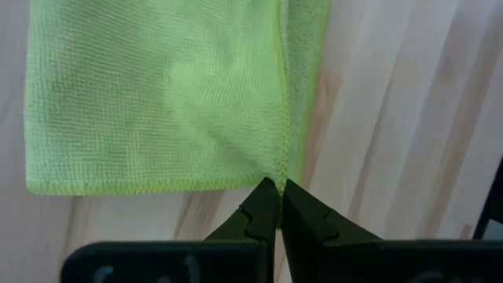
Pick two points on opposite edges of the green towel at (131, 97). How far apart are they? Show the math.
True size ~ 15.1 cm
Opposite edges: (25, 97), (312, 97)
Apparent size = 312 - 25 = 287 px
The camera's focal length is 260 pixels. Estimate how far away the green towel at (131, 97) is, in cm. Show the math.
Depth = focal length * true size / apparent size = 260 * 15.1 / 287 = 13.7 cm
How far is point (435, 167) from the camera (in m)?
0.23
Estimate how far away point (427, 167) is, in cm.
23.0
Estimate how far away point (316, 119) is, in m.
0.18
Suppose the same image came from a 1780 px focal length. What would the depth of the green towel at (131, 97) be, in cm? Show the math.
Depth = focal length * true size / apparent size = 1780 * 15.1 / 287 = 93.7 cm
